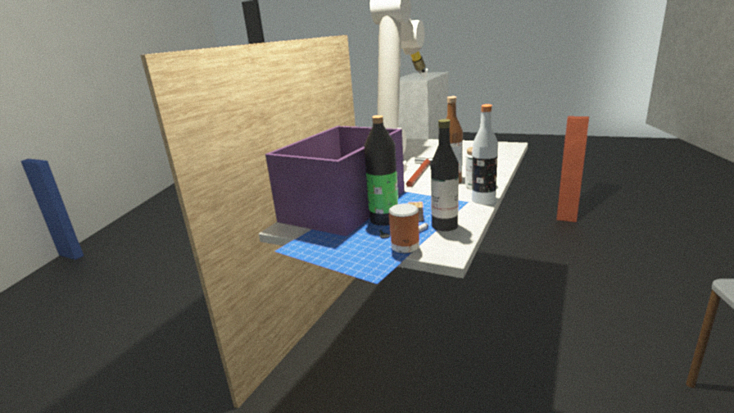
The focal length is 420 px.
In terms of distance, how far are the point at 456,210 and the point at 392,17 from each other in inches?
31.87

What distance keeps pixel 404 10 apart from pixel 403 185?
64.6cm

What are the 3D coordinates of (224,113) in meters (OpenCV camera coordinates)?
(-0.492, -0.320, 1.456)

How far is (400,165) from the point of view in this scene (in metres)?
1.438

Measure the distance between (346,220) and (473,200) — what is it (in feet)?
1.422

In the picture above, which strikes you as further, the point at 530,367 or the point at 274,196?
the point at 530,367

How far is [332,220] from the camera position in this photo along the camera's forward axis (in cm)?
120.0

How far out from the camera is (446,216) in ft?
3.797

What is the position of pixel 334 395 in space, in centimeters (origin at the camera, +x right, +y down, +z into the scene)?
(-13.1, 76.2, 170.8)

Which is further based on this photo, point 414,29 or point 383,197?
point 414,29

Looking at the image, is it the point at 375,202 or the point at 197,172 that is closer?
the point at 375,202

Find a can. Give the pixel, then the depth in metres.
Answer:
(404, 228), 1.046 metres

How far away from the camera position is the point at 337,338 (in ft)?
6.635

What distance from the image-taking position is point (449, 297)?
7.419 feet

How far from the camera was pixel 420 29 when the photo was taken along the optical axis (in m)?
1.789

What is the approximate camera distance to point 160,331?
7.155ft

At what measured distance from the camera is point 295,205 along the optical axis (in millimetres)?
1254

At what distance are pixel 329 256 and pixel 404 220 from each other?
218mm

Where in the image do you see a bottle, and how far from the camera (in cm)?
(444,183), 112.1 cm
